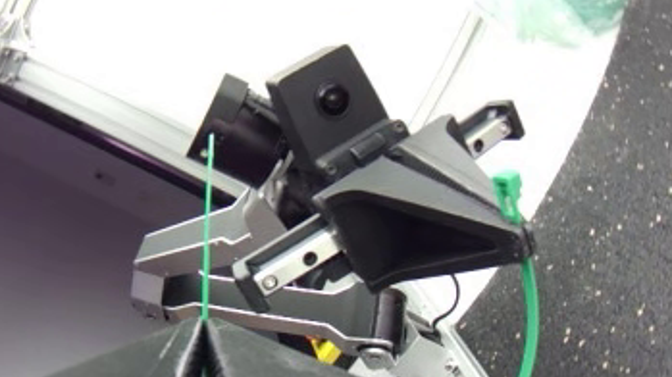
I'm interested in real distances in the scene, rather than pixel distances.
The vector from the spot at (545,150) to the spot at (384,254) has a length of 46.6 cm.
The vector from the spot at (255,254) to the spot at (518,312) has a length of 38.4 cm.
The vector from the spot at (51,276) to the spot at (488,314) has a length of 188.5 cm.
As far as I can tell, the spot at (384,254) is 17.9 cm from the camera.
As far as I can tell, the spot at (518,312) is 45.9 cm from the camera.
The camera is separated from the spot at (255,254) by 18.8 cm.
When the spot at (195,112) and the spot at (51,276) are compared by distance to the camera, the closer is the spot at (195,112).
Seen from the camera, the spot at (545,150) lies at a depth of 55.0 cm.
